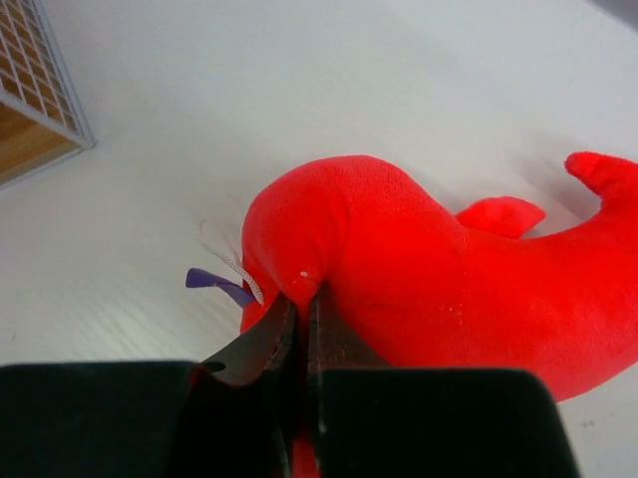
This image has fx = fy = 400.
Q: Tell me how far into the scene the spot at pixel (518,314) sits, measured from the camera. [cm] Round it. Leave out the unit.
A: 15
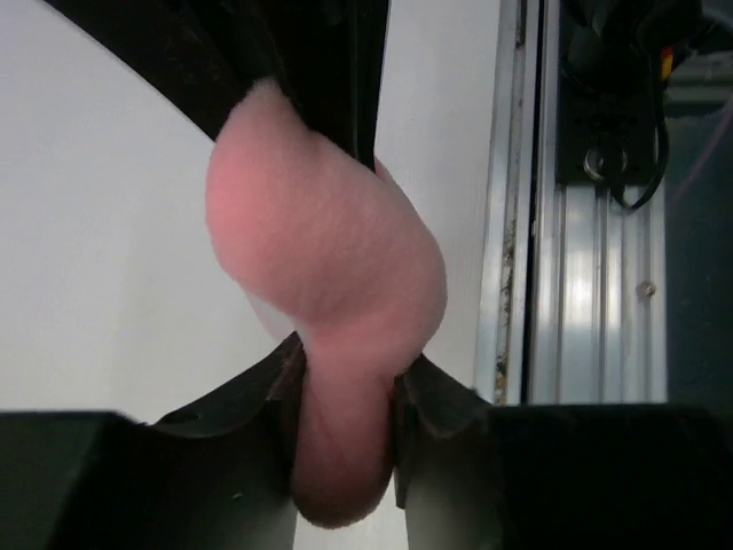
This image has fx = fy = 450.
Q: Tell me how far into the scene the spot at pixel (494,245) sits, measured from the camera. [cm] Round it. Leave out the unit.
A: 35
